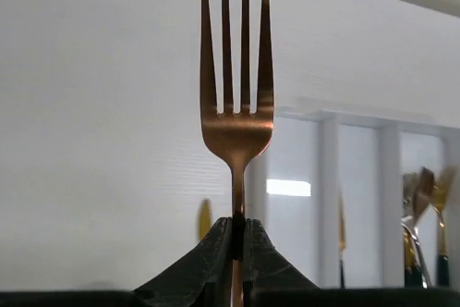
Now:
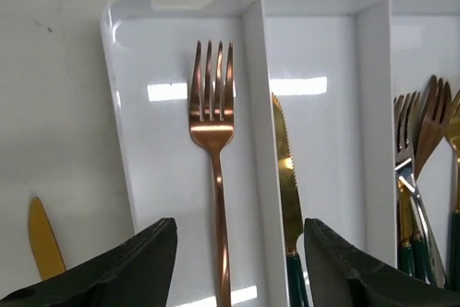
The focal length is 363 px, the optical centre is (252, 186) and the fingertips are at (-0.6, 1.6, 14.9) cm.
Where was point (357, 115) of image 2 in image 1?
[380, 185]
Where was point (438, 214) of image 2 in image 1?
[429, 254]
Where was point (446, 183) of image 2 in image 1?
[433, 233]
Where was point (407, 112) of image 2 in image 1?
[409, 184]
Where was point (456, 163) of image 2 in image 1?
[439, 222]
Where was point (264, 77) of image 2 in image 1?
[335, 160]
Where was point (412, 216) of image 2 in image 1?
[412, 252]
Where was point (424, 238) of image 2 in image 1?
[419, 266]
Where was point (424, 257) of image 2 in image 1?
[419, 279]
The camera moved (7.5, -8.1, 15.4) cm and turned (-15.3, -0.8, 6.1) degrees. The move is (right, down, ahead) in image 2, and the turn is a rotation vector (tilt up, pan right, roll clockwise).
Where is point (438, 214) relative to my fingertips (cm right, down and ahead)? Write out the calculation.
In image 1: (429, 254)
Lens distortion: small
Corrected for the turn = (429, 254) rotated by (15.3, 0.8, -6.1) degrees = (435, 137)
Disparity in y = 137 − 214 = -77 px
Pixels from centre = 137 − 186 = -49 px
Depth = (focal length × move down − pixels from centre × move ahead) / disparity = (363 × (-8.1) − (-49) × 15.4) / (-77) = (-2940.3 − (-754.6)) / (-77) = -2185.7 / (-77) = 28.4 cm
Right of the camera ≈ 14.8 cm
Down from the camera ≈ 2.2 cm
From the fingertips = (right, down, depth) − fingertips = (14.8, 2.2, 28.4) − (-0.6, 1.6, 14.9) = (15.4, 0.6, 13.5) cm
If I closed now, would that point be between the fingertips? no
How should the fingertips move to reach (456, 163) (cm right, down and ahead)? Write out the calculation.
In image 1: (439, 222)
Lens distortion: small
Corrected for the turn = (439, 222) rotated by (15.3, 0.8, -6.1) degrees = (446, 103)
Disparity in y = 103 − 163 = -60 px
Pixels from centre = 103 − 186 = -83 px
Depth = (focal length × move down − pixels from centre × move ahead) / disparity = (363 × (-8.1) − (-83) × 15.4) / (-60) = (-2940.3 − (-1278.2)) / (-60) = -1662.1 / (-60) = 27.7 cm
Right of the camera ≈ 15.8 cm
Down from the camera ≈ -1.8 cm
From the fingertips = (right, down, depth) − fingertips = (15.8, -1.8, 27.7) − (-0.6, 1.6, 14.9) = (16.4, -3.4, 12.8) cm
If I closed now, would that point be between the fingertips? no
